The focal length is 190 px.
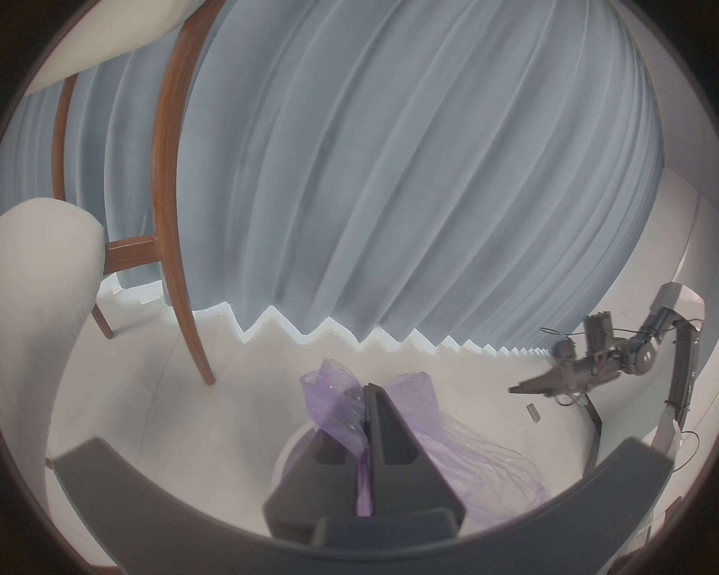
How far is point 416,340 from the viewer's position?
0.84 m

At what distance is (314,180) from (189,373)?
55.4 centimetres

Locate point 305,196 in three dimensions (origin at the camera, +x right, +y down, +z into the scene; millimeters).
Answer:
(-129, -217, 423)

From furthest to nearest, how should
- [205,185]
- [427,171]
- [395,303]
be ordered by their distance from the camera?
[395,303], [427,171], [205,185]

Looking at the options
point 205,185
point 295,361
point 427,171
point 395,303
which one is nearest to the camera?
point 205,185

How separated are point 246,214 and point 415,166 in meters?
0.41

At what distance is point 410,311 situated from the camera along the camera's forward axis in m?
0.66

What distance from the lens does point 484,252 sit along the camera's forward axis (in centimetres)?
60.4

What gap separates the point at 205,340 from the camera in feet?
1.43

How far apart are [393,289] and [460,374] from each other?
585 mm

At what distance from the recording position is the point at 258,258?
398mm

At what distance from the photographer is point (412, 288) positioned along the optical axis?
63.2 centimetres

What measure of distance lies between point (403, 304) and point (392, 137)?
0.50 metres

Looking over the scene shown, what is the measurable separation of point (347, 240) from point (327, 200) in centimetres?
10.2

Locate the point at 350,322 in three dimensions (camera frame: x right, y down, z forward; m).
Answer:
(-0.031, 0.115, 0.641)

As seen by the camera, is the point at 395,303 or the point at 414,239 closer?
the point at 414,239

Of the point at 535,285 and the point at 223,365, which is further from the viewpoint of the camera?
the point at 535,285

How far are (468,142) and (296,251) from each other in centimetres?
48.9

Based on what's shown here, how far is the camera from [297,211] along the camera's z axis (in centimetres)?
43.9

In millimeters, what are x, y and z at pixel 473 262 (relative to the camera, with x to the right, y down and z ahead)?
(408, -93, 631)

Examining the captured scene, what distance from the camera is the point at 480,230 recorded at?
48.2cm

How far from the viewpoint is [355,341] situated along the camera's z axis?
683 millimetres

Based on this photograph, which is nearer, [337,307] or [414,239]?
[414,239]
